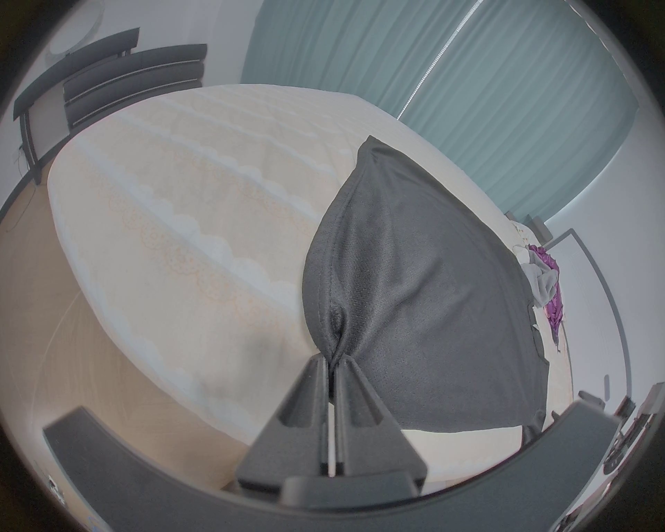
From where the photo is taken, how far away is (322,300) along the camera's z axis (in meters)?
0.112

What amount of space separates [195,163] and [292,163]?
0.334 feet

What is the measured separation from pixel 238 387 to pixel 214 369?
1.6 centimetres

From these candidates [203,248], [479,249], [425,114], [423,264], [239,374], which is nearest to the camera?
[239,374]

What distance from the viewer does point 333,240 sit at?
0.486ft

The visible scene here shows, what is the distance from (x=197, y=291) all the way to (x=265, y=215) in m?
0.075

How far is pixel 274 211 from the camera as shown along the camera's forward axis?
13.9 cm

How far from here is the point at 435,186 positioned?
1.117ft

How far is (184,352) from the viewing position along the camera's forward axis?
0.242 feet

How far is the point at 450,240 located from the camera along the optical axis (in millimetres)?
248

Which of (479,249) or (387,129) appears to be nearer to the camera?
(479,249)

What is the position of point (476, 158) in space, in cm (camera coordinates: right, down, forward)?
(115.6, -86.3, 105.9)

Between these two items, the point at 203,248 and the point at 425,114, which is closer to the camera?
the point at 203,248

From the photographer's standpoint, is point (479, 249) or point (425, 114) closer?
point (479, 249)

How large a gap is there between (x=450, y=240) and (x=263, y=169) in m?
0.275

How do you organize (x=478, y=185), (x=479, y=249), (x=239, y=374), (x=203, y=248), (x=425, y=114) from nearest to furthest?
(x=239, y=374) < (x=203, y=248) < (x=479, y=249) < (x=425, y=114) < (x=478, y=185)

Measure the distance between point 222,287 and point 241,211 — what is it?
0.202ft

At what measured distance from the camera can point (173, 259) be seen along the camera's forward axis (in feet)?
0.295

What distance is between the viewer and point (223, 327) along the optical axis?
88 millimetres

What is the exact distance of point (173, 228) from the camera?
97 mm

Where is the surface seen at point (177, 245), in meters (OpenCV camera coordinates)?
(-0.100, -0.013, 0.094)

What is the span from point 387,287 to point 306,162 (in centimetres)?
16.8

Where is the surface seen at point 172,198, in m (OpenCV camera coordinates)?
(-0.123, -0.052, 0.105)
